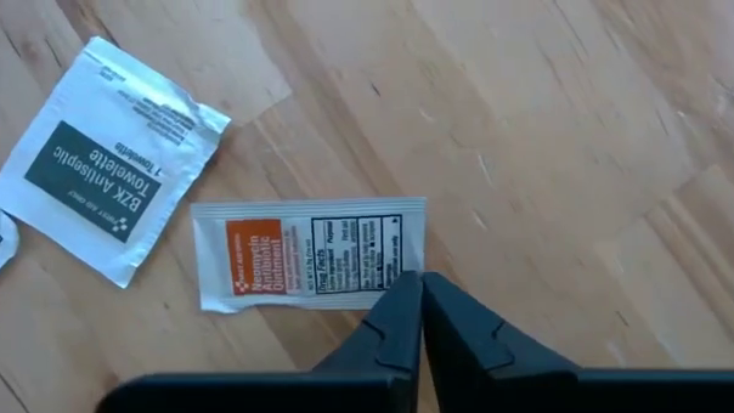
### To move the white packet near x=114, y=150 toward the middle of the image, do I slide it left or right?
right

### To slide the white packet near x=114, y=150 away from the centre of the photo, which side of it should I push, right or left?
right

